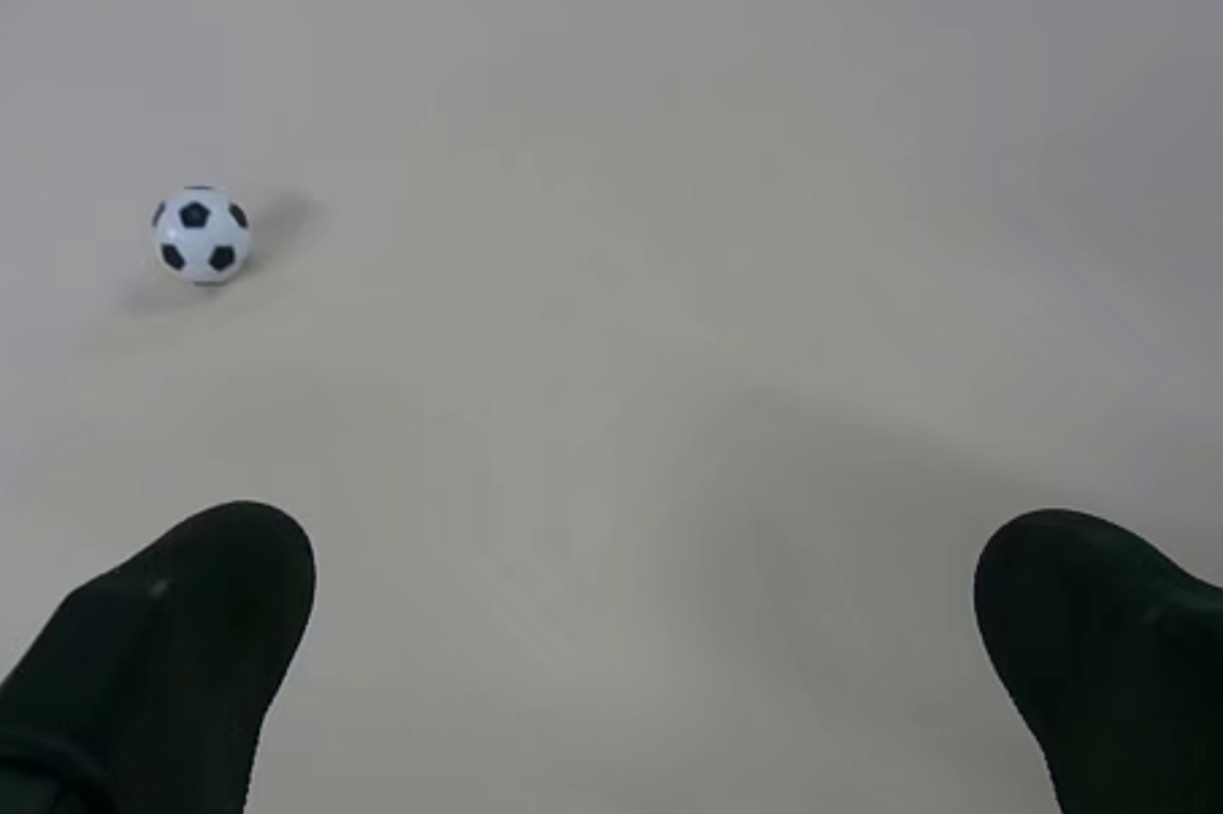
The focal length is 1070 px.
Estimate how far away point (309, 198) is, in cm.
28.0
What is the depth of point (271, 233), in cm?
27.5
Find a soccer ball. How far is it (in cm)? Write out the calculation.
Location: (198, 225)
Edges: (194, 186), (210, 285)
Apparent size = √((210 − 194)² + (285 − 186)²) = 100 px
Real size ≈ 2.6 cm
Depth = focal length × real size / apparent size = 1070 × 2.6 / 100 = 27.8 cm
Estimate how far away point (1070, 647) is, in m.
0.088
